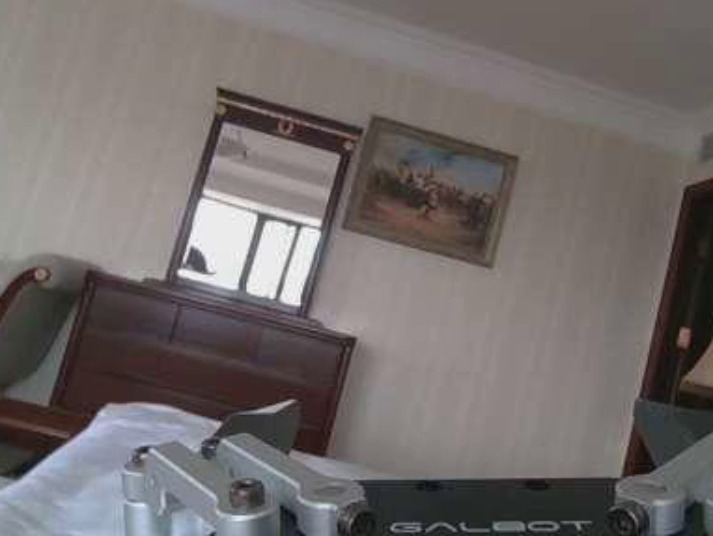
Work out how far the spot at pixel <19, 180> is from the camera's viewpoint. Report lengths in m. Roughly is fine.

3.6 m.

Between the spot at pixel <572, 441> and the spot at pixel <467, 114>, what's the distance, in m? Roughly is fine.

1.8 m.

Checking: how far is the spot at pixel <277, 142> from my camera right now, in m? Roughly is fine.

3.7 m.

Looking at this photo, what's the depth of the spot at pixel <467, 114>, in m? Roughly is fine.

3.8 m.

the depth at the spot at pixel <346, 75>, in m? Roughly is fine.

3.8 m.

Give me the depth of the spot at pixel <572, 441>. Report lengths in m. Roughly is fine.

3.7 m.

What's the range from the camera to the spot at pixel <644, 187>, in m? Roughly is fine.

3.8 m.

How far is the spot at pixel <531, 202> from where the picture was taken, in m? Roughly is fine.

3.8 m.

